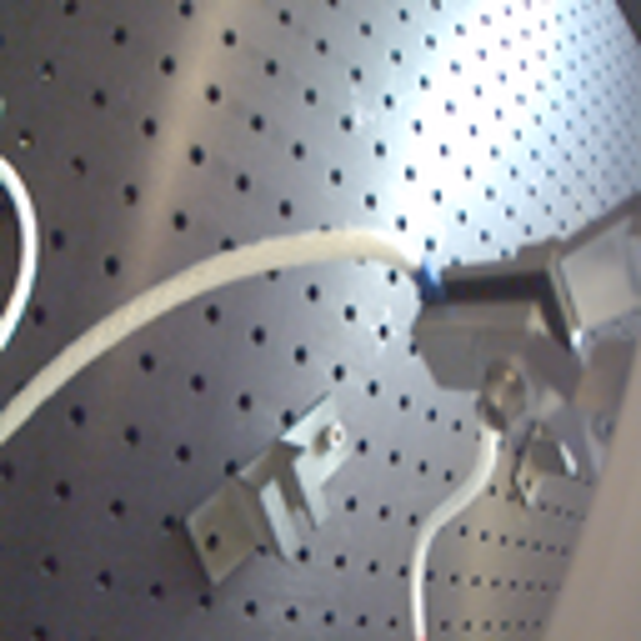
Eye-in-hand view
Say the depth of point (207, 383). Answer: Around 0.232 m
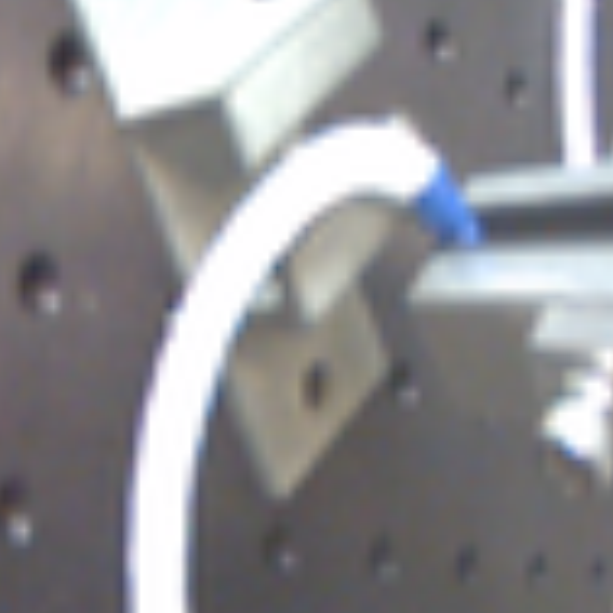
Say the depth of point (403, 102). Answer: Around 0.187 m
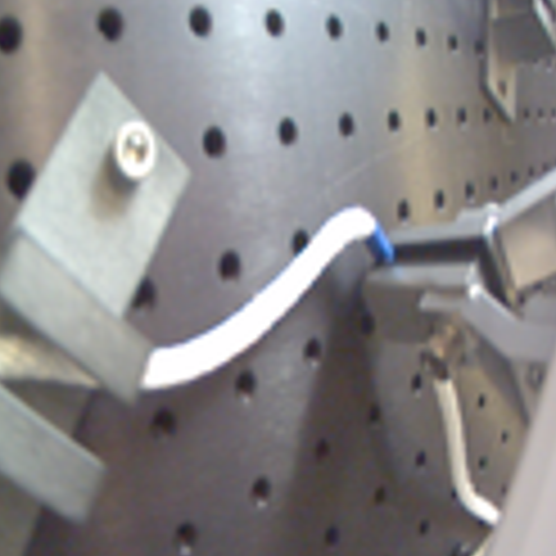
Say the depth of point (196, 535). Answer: Around 0.119 m
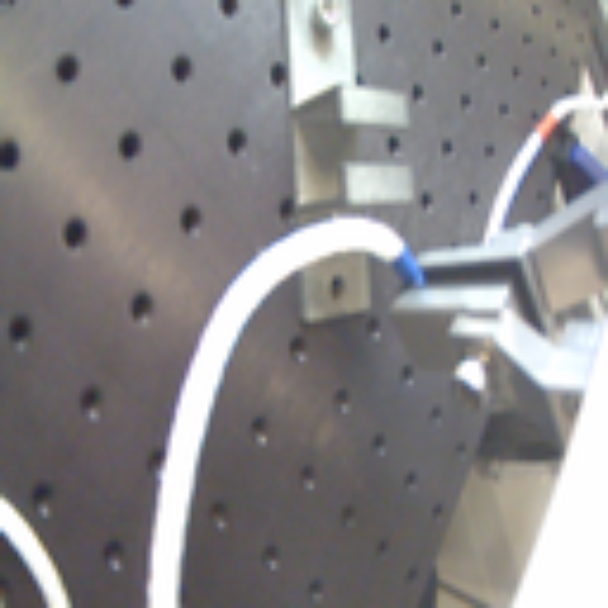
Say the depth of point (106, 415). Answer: Around 0.130 m
